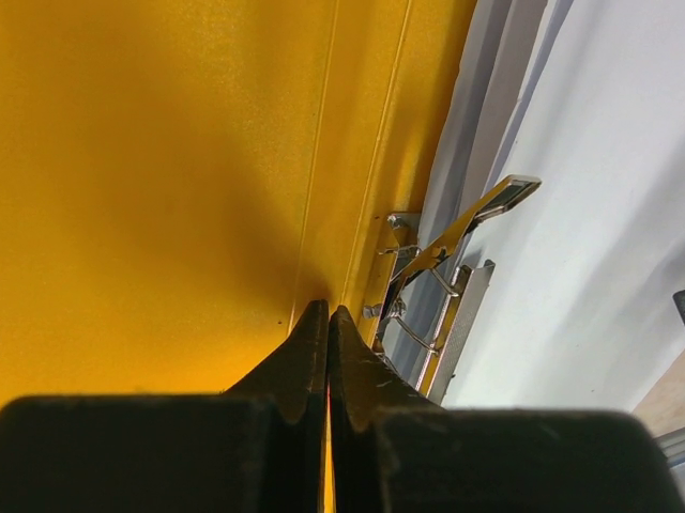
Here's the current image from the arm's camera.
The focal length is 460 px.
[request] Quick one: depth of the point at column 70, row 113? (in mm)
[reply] 90 millimetres
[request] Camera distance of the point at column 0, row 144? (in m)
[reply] 0.09 metres
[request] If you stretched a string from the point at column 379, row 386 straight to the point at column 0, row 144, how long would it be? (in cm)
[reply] 9 centimetres
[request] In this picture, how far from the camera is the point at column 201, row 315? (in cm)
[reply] 13 centimetres
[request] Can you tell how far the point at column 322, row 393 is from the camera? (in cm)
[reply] 8 centimetres
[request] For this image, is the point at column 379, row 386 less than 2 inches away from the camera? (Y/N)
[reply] N
